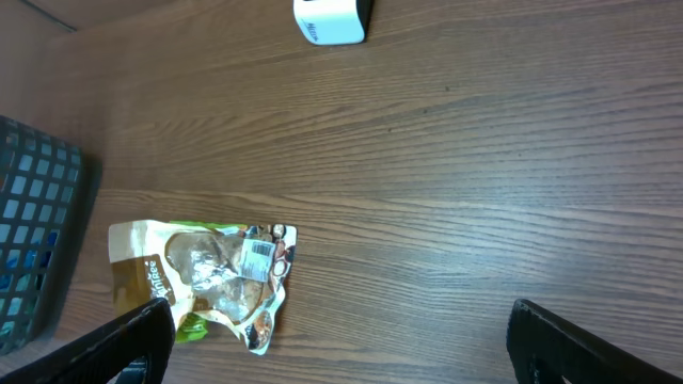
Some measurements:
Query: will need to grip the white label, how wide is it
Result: About 4.0 centimeters.
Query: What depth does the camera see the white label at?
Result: About 44.4 centimeters.
